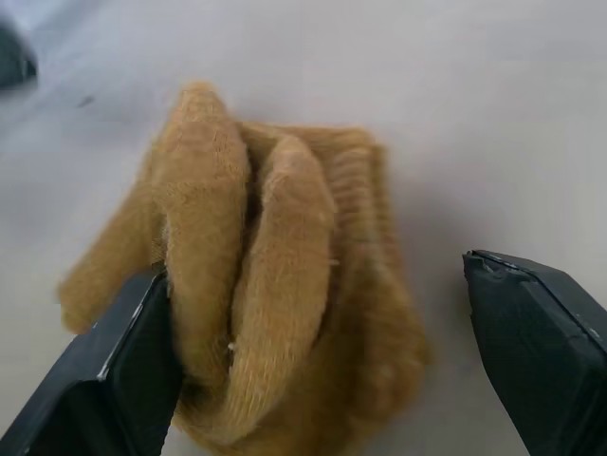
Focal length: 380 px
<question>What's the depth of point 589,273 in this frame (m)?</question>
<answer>about 0.094 meters</answer>
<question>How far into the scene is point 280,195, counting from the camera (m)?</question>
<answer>about 0.074 meters</answer>
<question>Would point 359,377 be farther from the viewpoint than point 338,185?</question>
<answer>nope</answer>
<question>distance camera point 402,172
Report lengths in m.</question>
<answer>about 0.118 meters</answer>
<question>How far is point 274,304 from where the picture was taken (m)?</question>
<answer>about 0.067 meters</answer>
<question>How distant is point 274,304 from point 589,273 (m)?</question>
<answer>about 0.083 meters</answer>
